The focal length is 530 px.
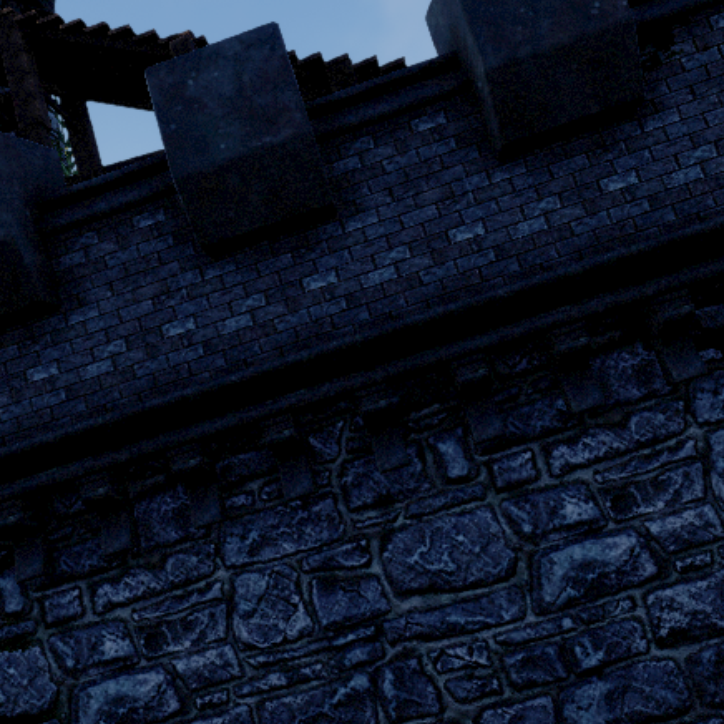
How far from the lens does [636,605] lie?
4986 mm

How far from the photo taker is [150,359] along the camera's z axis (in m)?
5.36

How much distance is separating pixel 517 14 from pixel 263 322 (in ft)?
11.9

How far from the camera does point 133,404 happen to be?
17.4 ft

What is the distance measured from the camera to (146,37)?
814 centimetres

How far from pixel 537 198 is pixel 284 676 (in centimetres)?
538

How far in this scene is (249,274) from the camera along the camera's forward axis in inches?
214

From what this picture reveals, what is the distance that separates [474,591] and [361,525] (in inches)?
51.3

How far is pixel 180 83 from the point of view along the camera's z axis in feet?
17.3

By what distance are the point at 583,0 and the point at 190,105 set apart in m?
3.67

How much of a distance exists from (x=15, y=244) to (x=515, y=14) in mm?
5101

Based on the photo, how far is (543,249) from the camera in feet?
17.0

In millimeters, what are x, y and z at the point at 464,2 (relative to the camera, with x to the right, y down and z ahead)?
(923, -3235, 5130)

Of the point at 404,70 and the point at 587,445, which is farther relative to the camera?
the point at 404,70

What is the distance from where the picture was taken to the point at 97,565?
5544mm

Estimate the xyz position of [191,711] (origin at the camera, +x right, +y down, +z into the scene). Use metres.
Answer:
(-1.76, 3.61, 5.18)

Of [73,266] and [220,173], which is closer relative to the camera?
[220,173]

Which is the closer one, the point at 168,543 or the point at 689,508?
the point at 689,508

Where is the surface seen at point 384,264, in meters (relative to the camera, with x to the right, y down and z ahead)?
(0.22, -0.93, 5.31)

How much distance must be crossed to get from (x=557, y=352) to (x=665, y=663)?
315 cm

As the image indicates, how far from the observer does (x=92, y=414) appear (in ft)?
17.5
